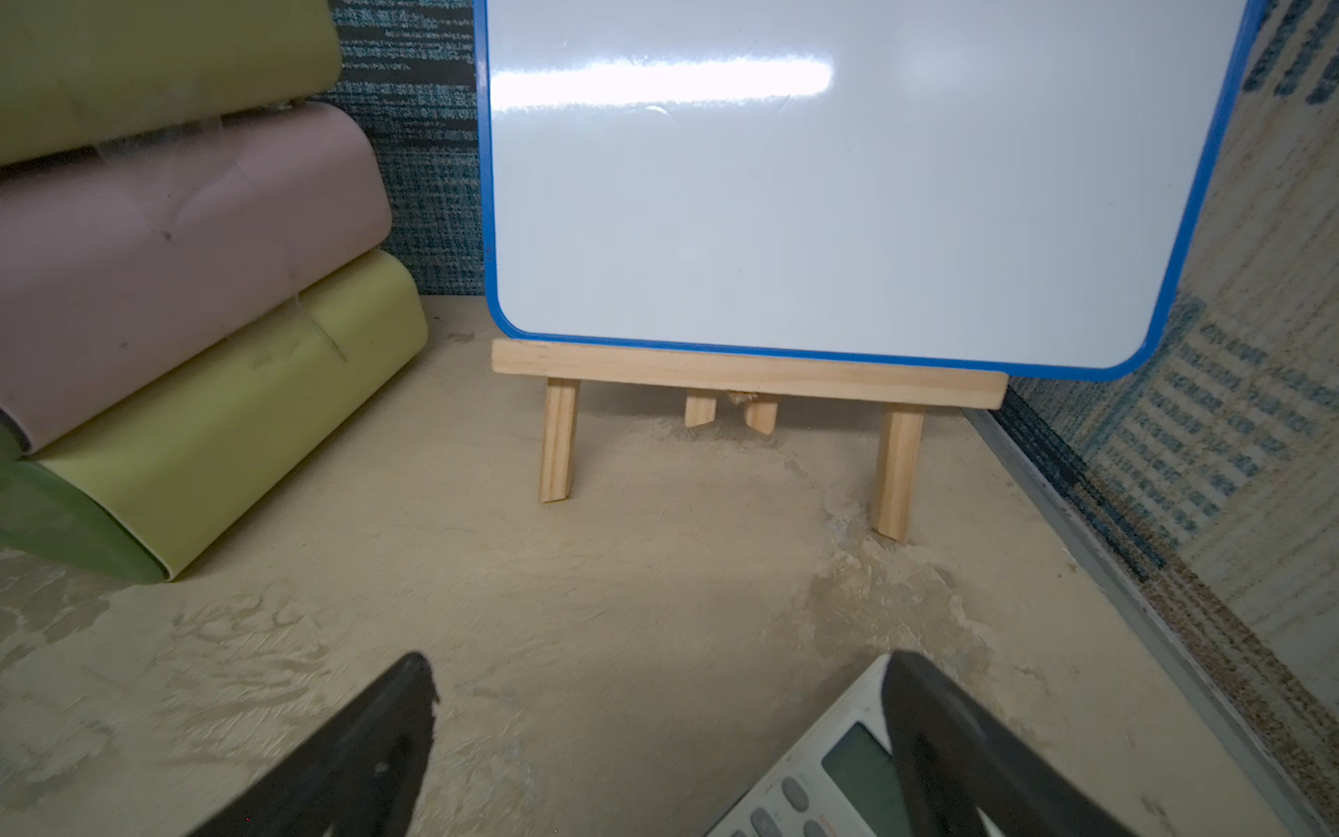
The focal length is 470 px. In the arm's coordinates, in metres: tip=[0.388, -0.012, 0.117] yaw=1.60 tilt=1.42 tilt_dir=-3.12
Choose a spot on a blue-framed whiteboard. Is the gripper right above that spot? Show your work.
Blue-framed whiteboard: at (834, 182)
Going straight down, the gripper lands: below the image
Gap right in the image ≈ 0.069 m
Gap up in the image ≈ 0.167 m
Image right, in the arm's axes = (cos(yaw), sin(yaw)) = (cos(1.60), sin(1.60)) = (-0.029, 1.000)
Image up, in the arm's axes = (-sin(yaw), cos(yaw)) = (-1.000, -0.029)
Move = gap right * image right + gap up * image up = 0.069 * (-0.029, 1.000) + 0.167 * (-1.000, -0.029) = (-0.169, 0.064) m
Goal = tip + move = (0.388, -0.012) + (-0.169, 0.064) = (0.219, 0.052) m
Distance to move = sqrt((-0.169)^2 + 0.064^2) = 0.181 m
Lined up (within 0.02 m)? 0.181 >= 0.02, so no
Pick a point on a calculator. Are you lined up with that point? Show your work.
Calculator: at (818, 783)
Going straight down, the gripper lands: below the image
Gap right in the image ≈ 0.055 m
Gap up in the image ≈ 0.014 m
Image right, in the arm's axes = (cos(yaw), sin(yaw)) = (cos(1.60), sin(1.60)) = (-0.029, 1.000)
Image up, in the arm's axes = (-sin(yaw), cos(yaw)) = (-1.000, -0.029)
Move = gap right * image right + gap up * image up = 0.055 * (-0.029, 1.000) + 0.014 * (-1.000, -0.029) = (-0.016, 0.055) m
Goal = tip + move = (0.388, -0.012) + (-0.016, 0.055) = (0.372, 0.043) m
Distance to move = sqrt((-0.016)^2 + 0.055^2) = 0.057 m
Lined up (within 0.02 m)? 0.057 >= 0.02, so no
